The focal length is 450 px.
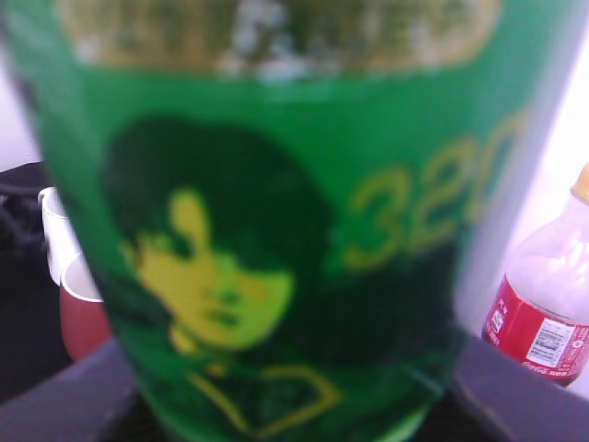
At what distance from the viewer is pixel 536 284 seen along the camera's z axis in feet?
0.84

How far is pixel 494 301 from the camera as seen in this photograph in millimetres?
287

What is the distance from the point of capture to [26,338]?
1.321 ft

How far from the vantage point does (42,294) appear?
451mm

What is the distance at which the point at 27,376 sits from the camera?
0.37 metres

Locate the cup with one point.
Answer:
(54, 231)

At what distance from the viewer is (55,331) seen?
0.41 metres

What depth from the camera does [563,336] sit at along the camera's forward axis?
0.25 m

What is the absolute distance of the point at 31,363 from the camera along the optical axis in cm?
38.0
